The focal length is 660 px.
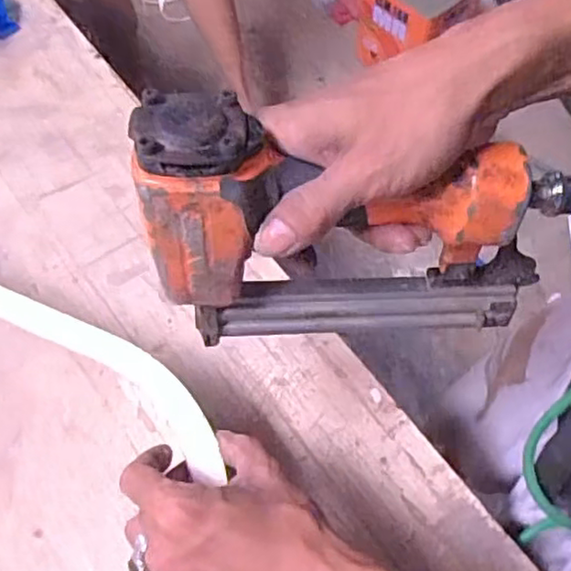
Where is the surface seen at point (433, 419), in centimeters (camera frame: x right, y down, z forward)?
(19.5, 17.7, 84.3)

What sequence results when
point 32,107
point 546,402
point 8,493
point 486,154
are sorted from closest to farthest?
point 486,154 → point 8,493 → point 546,402 → point 32,107

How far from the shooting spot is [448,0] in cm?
167.0

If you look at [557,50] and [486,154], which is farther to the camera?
[486,154]

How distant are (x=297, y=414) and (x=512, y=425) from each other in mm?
275

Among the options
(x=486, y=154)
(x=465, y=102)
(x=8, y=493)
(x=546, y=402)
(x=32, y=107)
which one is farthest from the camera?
(x=32, y=107)

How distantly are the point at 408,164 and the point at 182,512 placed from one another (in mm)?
210

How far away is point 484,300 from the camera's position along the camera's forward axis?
41.5cm

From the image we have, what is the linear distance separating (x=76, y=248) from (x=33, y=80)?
8.49 inches

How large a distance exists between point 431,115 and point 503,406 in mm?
498

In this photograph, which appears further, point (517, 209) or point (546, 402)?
point (546, 402)

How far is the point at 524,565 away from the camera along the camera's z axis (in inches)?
18.75

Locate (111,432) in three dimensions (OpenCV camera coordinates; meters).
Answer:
(-0.139, 0.119, 0.530)

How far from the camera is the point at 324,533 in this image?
13.64 inches

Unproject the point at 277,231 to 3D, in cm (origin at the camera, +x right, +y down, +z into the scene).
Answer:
(-0.3, -2.6, 32.3)

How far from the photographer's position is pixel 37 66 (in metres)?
0.720

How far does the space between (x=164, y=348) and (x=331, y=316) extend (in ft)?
0.669

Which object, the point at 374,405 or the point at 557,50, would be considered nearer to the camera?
the point at 557,50

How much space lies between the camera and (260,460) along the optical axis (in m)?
0.386

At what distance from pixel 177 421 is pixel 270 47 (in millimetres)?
1660

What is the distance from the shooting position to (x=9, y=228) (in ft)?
2.054

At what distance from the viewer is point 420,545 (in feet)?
1.575

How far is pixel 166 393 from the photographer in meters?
0.443
